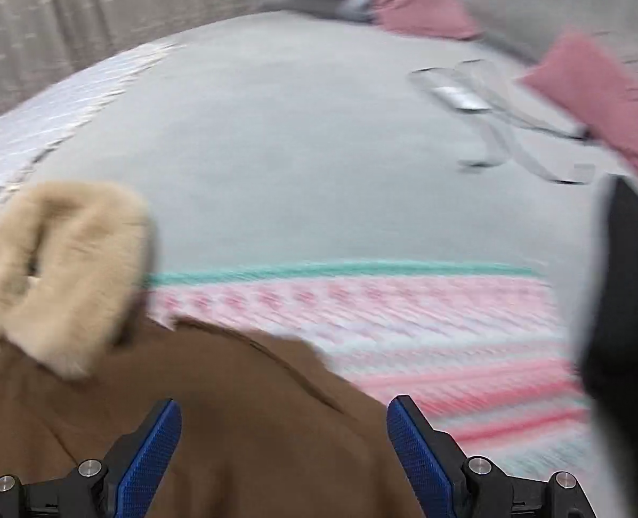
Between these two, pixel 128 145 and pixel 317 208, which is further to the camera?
pixel 128 145

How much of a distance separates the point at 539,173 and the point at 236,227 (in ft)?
1.528

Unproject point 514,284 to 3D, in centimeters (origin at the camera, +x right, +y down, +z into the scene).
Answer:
(20.7, 1.9, 30.2)

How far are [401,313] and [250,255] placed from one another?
0.496ft

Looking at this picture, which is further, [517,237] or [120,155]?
[120,155]

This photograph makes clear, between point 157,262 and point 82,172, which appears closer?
point 157,262

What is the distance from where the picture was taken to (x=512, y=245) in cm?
33.5

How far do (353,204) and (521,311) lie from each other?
21.3 centimetres

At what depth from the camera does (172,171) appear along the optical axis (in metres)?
0.410

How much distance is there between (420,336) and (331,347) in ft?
0.256

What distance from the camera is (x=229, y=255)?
313 millimetres

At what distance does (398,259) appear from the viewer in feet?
1.034

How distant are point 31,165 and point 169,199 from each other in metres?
0.413

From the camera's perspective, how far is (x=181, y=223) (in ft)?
1.130

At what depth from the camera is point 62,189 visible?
26.3 centimetres

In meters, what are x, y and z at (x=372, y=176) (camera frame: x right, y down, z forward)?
(0.066, -0.102, 0.394)

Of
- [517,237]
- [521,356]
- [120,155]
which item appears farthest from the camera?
[120,155]

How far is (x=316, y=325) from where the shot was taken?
0.268 metres

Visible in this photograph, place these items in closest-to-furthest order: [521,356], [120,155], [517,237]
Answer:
[521,356] → [517,237] → [120,155]

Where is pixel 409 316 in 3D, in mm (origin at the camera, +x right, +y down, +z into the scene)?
(80, 48, 277)

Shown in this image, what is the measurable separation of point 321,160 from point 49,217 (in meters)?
0.330

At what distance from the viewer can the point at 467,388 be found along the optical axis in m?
0.235

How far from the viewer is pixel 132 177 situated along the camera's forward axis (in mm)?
407
